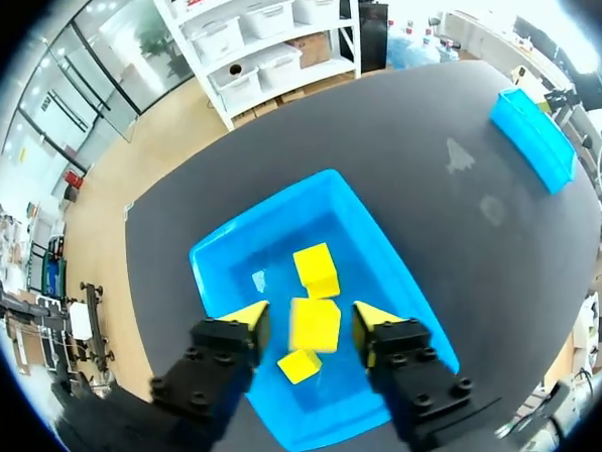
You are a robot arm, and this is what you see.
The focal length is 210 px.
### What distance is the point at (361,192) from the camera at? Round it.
26 centimeters.

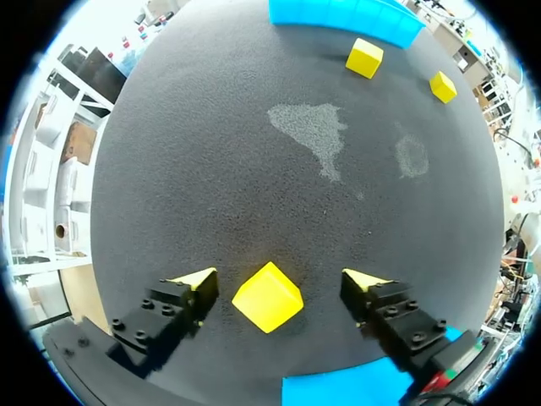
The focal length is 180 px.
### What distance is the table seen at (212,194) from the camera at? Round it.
12 centimeters.

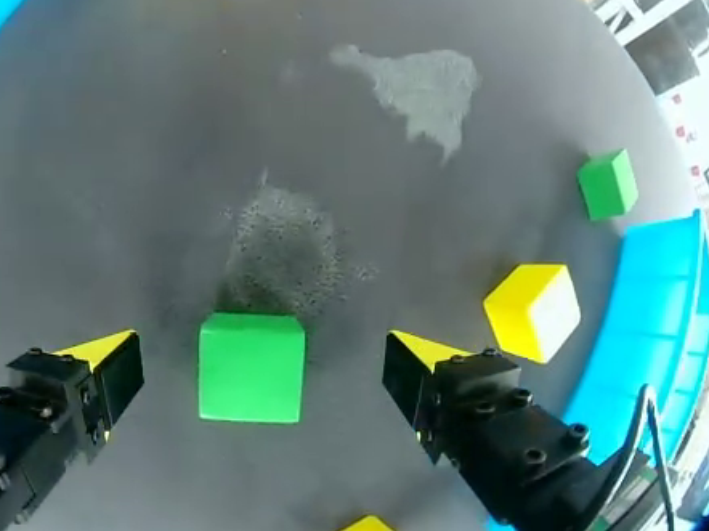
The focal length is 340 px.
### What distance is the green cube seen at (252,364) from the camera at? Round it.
8 centimeters.

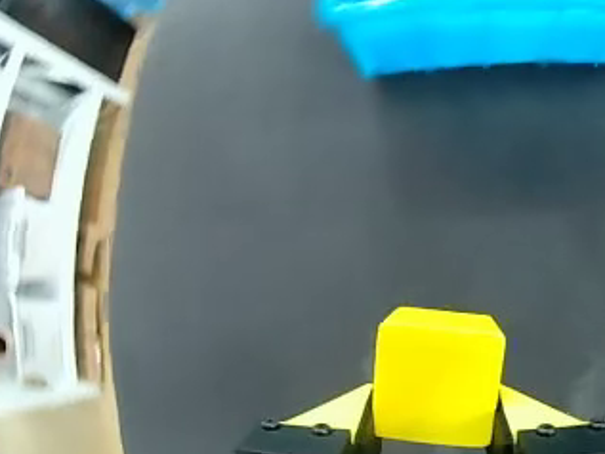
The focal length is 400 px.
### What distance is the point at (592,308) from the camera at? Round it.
17 centimeters.

